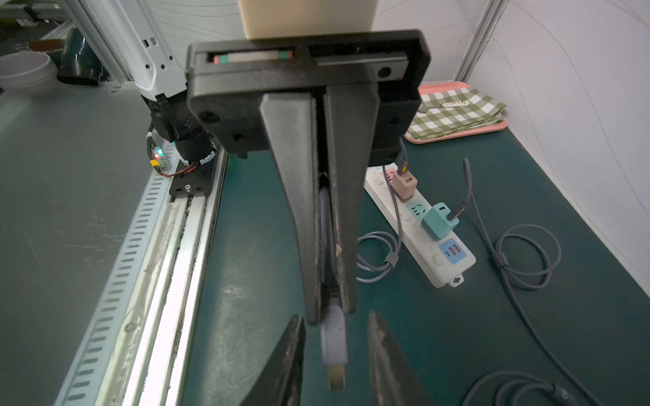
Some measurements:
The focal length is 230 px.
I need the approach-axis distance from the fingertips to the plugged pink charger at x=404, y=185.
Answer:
Along where the gripper points, the separation between its tips and the plugged pink charger at x=404, y=185 is 29.8 cm.
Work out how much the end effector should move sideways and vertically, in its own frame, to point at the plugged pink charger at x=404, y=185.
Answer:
The sideways and vertical offset from the gripper's axis to the plugged pink charger at x=404, y=185 is 11.9 cm right and 6.9 cm down.
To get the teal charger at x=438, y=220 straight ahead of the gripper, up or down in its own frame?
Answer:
In the tool frame, pointing straight at the teal charger at x=438, y=220 requires the gripper to move down.
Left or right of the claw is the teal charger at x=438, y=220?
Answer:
Horizontally, the teal charger at x=438, y=220 is offset from the gripper to the right.
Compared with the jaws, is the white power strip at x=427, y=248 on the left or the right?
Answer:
Compared with the jaws, the white power strip at x=427, y=248 is off to the right.
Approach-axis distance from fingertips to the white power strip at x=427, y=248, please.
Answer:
In the pointing direction, the distance still to close between the jaws and the white power strip at x=427, y=248 is 24.4 cm.
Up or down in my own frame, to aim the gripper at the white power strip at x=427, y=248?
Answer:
In the gripper's frame, pointing straight at the white power strip at x=427, y=248 requires the gripper to move down.
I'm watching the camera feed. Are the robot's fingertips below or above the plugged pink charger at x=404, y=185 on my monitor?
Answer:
In the photo, the robot's fingertips are below the plugged pink charger at x=404, y=185.
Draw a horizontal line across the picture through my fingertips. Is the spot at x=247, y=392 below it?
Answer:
Yes.
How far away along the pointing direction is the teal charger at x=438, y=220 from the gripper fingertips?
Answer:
Along the gripper's pointing direction, the teal charger at x=438, y=220 lies ahead of the fingertips by 24.8 cm.
